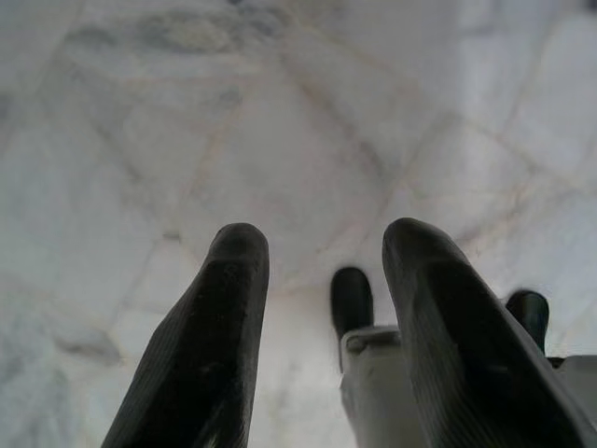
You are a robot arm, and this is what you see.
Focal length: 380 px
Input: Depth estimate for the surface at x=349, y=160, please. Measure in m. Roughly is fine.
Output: 0.64 m
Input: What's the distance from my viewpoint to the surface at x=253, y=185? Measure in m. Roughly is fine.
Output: 0.65 m
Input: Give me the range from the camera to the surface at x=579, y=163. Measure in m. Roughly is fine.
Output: 0.64 m
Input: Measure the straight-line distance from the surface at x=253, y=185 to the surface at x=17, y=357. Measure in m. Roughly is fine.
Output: 0.51 m
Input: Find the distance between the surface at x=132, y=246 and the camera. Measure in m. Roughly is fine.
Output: 0.65 m
